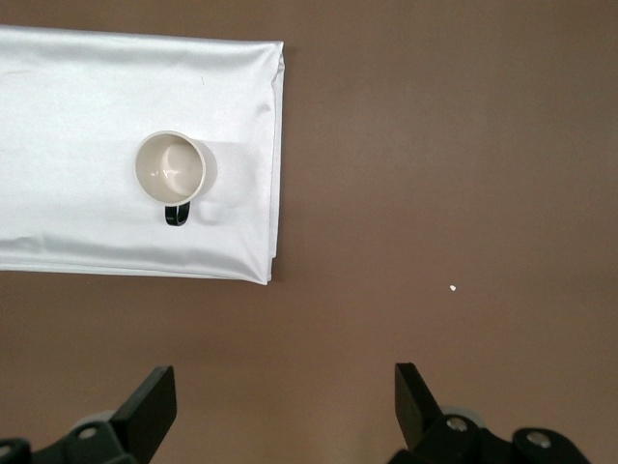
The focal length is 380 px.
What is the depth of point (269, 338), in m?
0.600
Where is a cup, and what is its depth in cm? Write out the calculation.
Location: (175, 163)
Edge pixels: (150, 135), (195, 196)
Apparent span = sqrt((195 - 150)^2 + (196 - 135)^2) = 76 px
Actual span: about 11.0 cm
Depth = focal length * actual span / apparent span = 380 * 11.0 / 76 = 55.0 cm
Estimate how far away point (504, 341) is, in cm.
60.2
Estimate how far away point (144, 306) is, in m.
0.591
